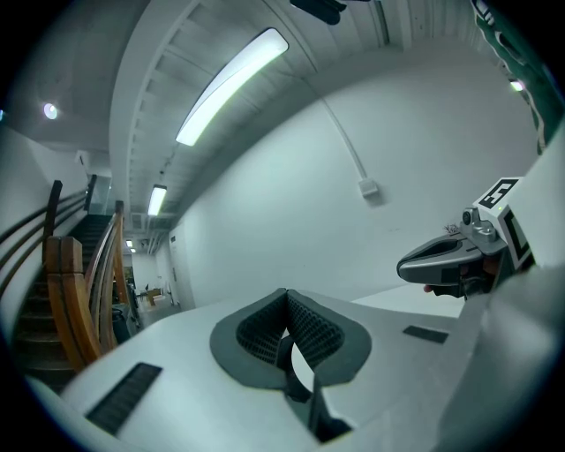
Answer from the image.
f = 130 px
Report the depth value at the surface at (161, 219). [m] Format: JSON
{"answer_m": 2.829}
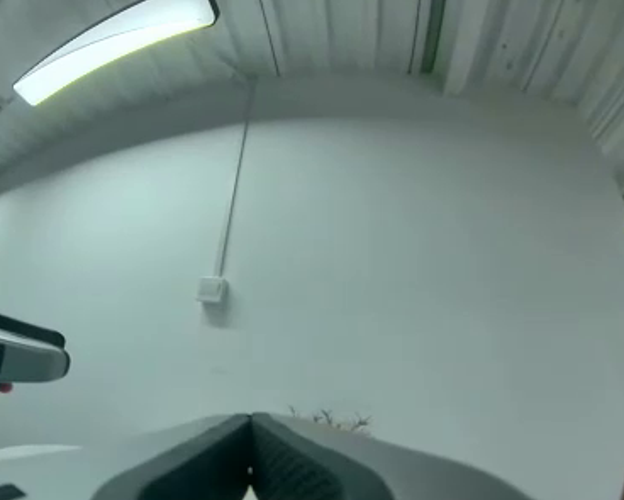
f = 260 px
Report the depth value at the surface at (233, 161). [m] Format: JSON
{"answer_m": 1.077}
